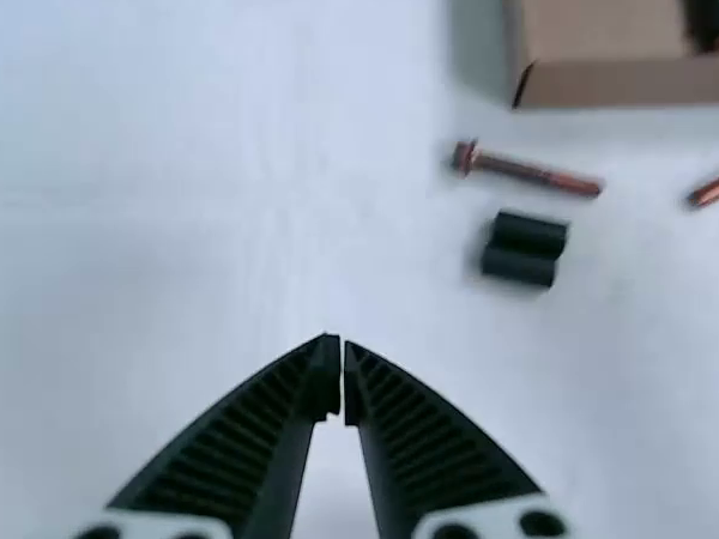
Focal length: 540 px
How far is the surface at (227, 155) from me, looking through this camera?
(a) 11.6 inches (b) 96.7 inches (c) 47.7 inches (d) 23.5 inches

(a) 11.6 inches

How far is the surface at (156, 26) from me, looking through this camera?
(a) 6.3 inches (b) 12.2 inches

(b) 12.2 inches

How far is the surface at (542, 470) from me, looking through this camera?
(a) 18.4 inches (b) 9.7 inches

(b) 9.7 inches

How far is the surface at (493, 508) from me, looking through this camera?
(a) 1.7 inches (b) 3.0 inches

(b) 3.0 inches

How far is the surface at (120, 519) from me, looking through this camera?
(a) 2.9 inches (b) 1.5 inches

(a) 2.9 inches

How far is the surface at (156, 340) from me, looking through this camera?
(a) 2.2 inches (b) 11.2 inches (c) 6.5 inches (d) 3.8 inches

(b) 11.2 inches

